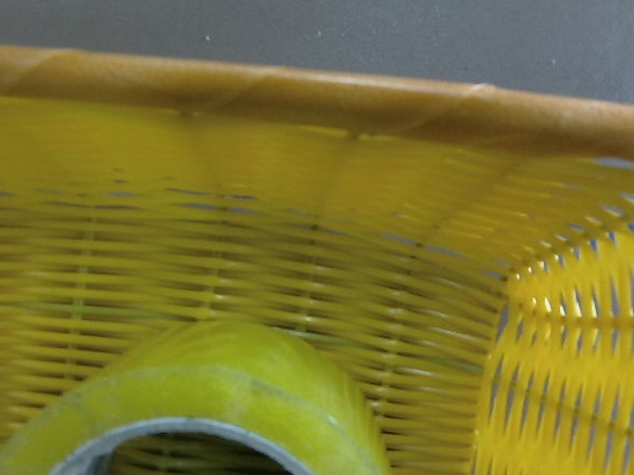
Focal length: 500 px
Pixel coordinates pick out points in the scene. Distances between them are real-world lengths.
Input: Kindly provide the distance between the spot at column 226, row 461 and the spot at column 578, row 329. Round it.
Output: 12 cm
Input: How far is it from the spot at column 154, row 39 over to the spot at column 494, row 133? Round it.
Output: 12 cm
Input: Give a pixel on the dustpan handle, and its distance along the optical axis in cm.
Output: Not in view
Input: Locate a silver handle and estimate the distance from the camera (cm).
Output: Not found
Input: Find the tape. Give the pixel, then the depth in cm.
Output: column 243, row 395, 11 cm
